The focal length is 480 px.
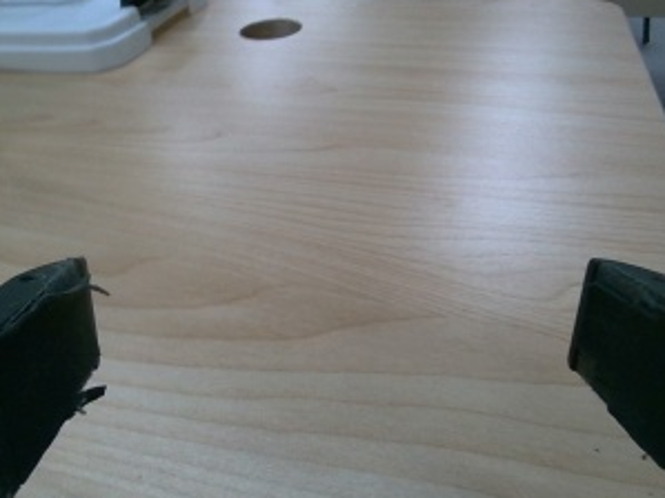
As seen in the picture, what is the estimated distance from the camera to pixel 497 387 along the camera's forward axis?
5.51 inches

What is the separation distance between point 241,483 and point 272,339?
0.150ft

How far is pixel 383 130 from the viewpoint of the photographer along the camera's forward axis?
253mm

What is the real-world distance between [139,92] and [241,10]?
0.552 ft

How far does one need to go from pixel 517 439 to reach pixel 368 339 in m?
0.049

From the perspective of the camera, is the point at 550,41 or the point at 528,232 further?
the point at 550,41

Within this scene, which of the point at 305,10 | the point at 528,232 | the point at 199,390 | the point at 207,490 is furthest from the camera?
the point at 305,10

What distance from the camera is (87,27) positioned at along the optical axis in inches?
12.54

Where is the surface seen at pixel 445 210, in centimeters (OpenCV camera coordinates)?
(4.6, -1.6, 20.1)

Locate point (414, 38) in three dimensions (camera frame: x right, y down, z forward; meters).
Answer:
(0.058, -0.150, 0.350)

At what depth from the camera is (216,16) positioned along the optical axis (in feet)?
1.354

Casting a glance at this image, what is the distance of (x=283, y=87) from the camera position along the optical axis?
29.8cm

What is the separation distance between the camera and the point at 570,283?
16.9 centimetres

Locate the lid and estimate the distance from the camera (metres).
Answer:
(56, 23), 0.332 metres

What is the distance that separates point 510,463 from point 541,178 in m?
0.131

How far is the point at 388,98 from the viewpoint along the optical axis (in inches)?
11.04

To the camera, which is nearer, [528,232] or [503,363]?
[503,363]

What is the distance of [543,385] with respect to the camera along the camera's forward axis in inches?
5.52
